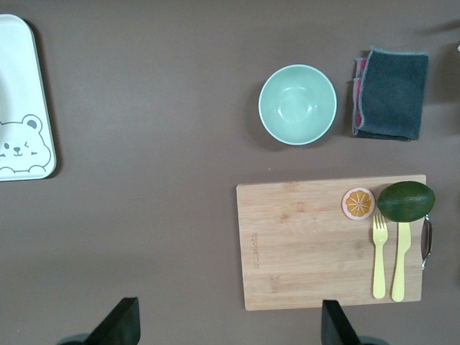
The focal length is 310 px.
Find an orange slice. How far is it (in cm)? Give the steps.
Pixel: (358, 203)
Endpoints: (358, 187), (358, 219)
Span in pixels = 219 − 187 = 32 px
Actual span ≈ 5.7 cm
Depth = focal length × actual span / span in pixels = 310 × 5.7 / 32 = 55.2 cm
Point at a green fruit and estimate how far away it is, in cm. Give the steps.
Pixel: (405, 201)
Endpoints: (406, 181), (406, 221)
Span in pixels = 221 − 181 = 40 px
Actual span ≈ 6.4 cm
Depth = focal length × actual span / span in pixels = 310 × 6.4 / 40 = 49.6 cm
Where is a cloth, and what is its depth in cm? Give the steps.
Pixel: (390, 78)
Endpoints: (353, 91), (423, 97)
Span in pixels = √((423 − 353)² + (97 − 91)²) = 70 px
Actual span ≈ 11.6 cm
Depth = focal length × actual span / span in pixels = 310 × 11.6 / 70 = 51.4 cm
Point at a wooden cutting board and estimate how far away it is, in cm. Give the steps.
Pixel: (306, 255)
Endpoints: (331, 179), (337, 299)
Span in pixels = √((337 − 331)² + (299 − 179)²) = 120 px
Actual span ≈ 22.5 cm
Depth = focal length × actual span / span in pixels = 310 × 22.5 / 120 = 58.1 cm
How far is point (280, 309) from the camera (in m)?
0.593
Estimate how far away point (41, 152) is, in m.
0.546
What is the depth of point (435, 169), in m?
0.544
